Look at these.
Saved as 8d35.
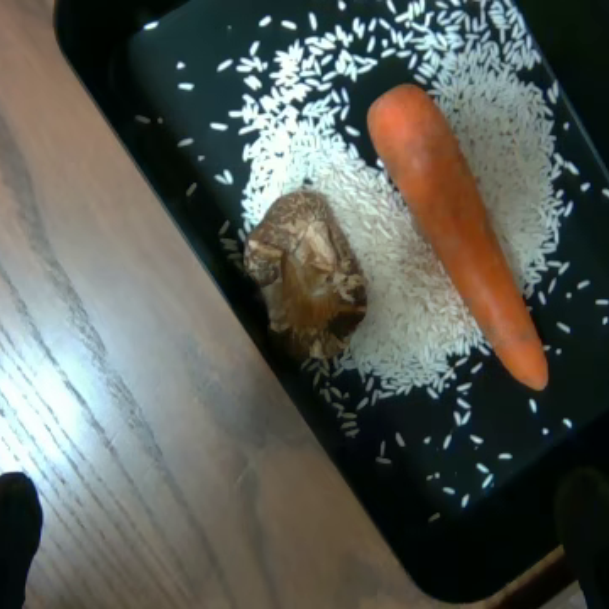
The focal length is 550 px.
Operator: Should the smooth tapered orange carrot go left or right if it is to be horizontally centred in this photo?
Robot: left
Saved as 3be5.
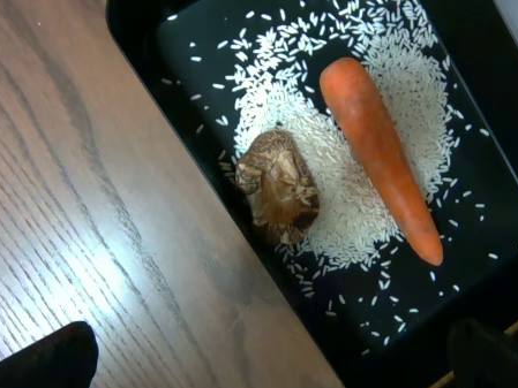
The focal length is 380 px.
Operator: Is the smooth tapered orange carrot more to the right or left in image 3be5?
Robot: right
